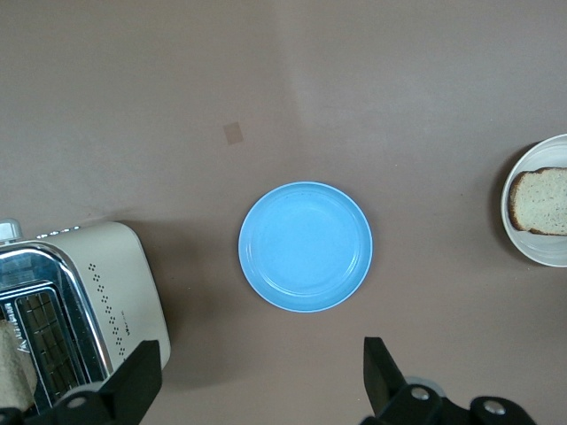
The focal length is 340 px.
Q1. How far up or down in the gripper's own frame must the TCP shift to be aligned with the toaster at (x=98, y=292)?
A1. The gripper should go 4.3 cm down.

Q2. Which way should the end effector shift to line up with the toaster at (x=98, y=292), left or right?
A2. Pretty sure it's left.

